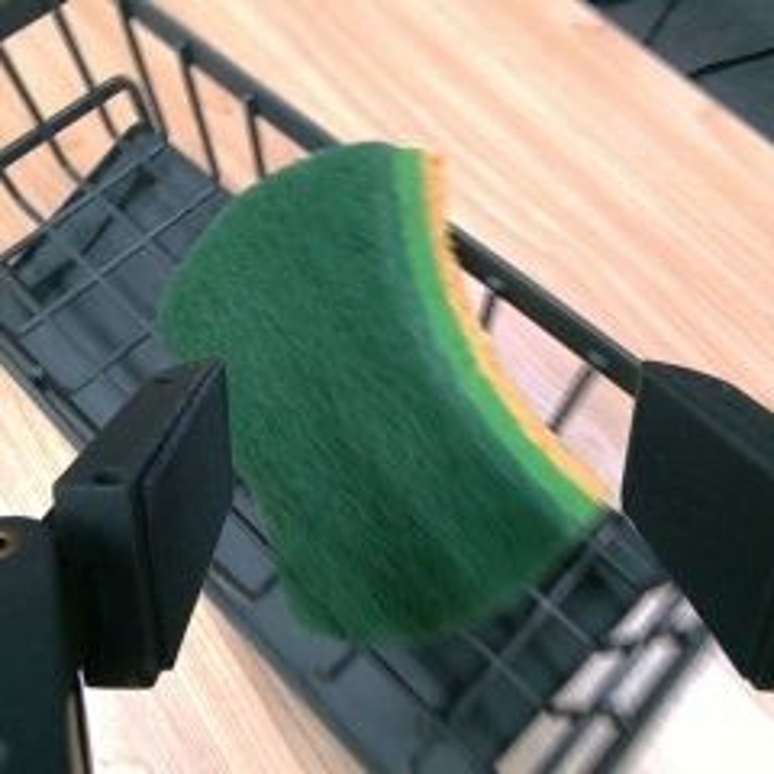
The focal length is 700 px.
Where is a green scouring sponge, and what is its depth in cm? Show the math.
Position in the image: (427, 498)
Endpoints: (261, 185), (482, 618)
Size in the image = √((482 - 261)² + (618 - 185)²) = 486 px
Physical size ≈ 10.0 cm
Distance = focal length · physical size / size in the image = 700 · 10.0 / 486 = 14.4 cm
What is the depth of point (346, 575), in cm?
14.9
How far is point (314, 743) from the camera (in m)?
0.20
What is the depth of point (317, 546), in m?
0.15
